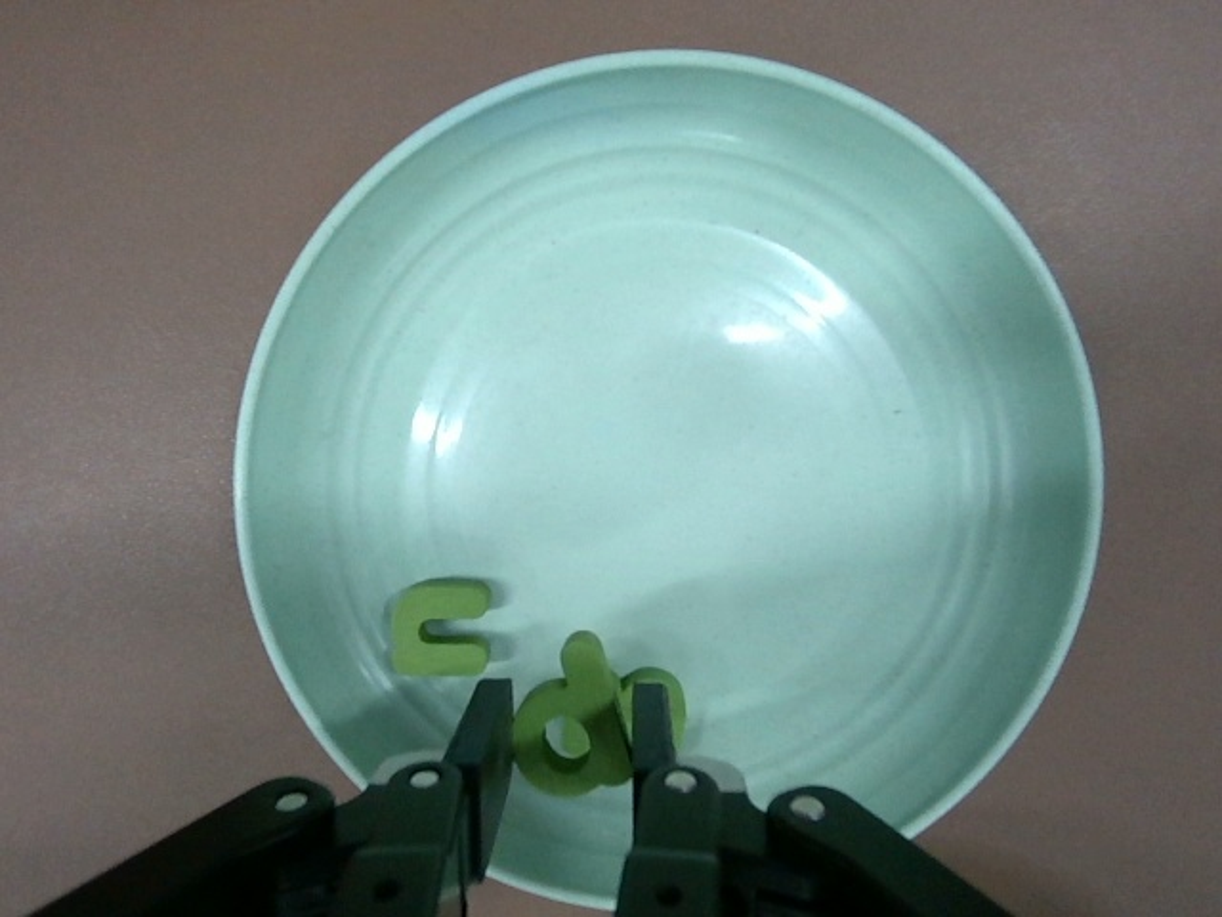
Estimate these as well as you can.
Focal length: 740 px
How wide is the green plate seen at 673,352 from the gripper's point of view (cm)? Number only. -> 19.2
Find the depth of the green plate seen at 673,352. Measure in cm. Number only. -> 18.8
